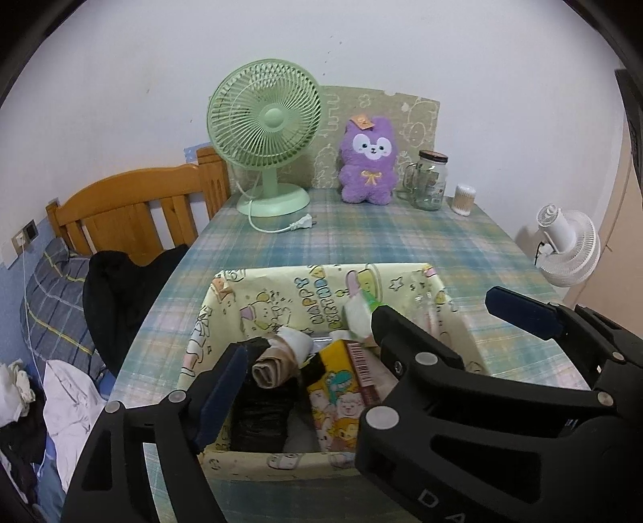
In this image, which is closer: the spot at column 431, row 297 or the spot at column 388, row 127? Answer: the spot at column 431, row 297
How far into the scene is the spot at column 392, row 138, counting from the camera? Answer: about 0.503 m
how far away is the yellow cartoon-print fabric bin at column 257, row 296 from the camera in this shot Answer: about 0.214 m
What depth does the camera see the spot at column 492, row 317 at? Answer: about 0.289 m
